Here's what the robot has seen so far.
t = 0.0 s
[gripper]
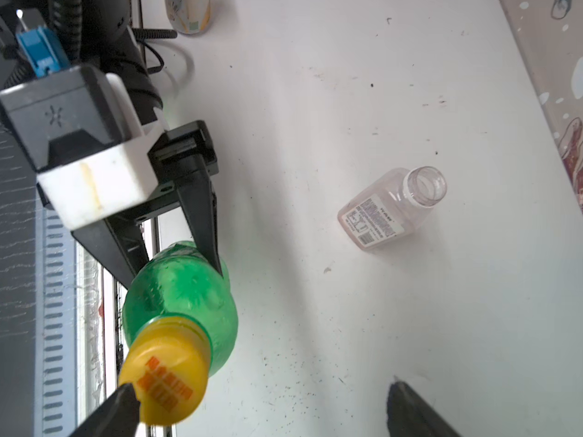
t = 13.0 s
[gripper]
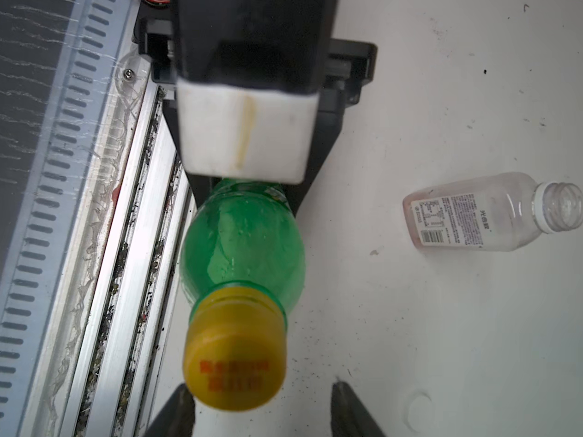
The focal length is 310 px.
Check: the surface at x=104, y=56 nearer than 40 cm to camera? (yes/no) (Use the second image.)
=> Yes
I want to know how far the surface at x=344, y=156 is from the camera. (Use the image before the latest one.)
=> It's about 48.7 cm away.
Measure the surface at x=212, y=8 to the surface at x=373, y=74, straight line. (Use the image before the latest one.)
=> roughly 28.4 cm
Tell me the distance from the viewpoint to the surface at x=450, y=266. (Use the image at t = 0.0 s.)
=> Approximately 48.9 cm.
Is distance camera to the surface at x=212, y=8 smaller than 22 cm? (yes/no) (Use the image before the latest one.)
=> No
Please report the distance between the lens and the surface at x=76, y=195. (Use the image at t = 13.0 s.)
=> 26.0 cm or so.
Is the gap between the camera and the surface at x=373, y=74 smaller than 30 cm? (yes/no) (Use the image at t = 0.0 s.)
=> No
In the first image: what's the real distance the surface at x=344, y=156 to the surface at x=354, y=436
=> That's roughly 35.3 cm.
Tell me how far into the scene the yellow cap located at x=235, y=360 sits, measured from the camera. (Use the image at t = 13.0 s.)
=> It's 8.1 cm away.
